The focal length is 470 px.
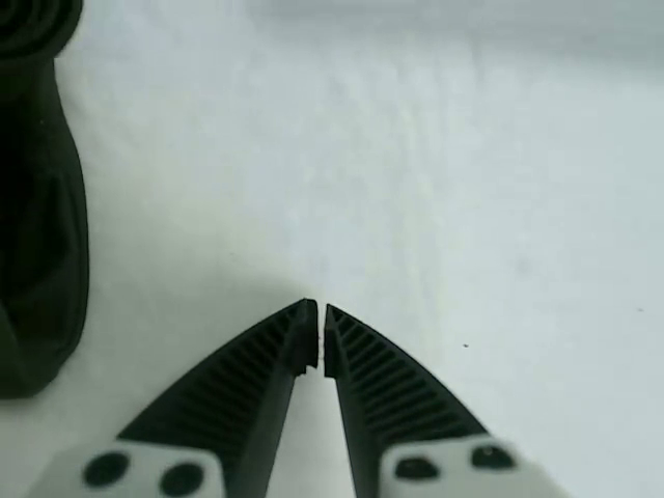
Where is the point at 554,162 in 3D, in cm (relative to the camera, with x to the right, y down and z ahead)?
(6.4, -2.6, 14.2)

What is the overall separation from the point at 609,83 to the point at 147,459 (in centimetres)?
15.7

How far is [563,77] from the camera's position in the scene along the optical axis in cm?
14.2

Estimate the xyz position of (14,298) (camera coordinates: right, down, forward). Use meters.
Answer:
(-0.084, 0.012, 0.120)

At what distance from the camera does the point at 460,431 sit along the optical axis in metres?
0.084

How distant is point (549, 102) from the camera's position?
0.142 meters

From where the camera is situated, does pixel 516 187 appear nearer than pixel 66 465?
No

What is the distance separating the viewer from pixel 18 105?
4.63 inches

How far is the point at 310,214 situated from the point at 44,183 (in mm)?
69

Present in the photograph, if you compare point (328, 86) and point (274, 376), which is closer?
point (274, 376)

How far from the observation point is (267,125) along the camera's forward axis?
132 millimetres

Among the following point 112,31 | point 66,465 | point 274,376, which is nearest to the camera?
point 66,465

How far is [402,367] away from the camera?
0.103 meters

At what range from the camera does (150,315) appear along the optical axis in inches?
5.03

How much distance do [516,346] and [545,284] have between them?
20 mm

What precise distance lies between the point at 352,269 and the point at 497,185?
1.98 inches

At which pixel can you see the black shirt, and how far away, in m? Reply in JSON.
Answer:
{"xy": [36, 208], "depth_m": 0.121}

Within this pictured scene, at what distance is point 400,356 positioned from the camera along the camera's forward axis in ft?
0.349
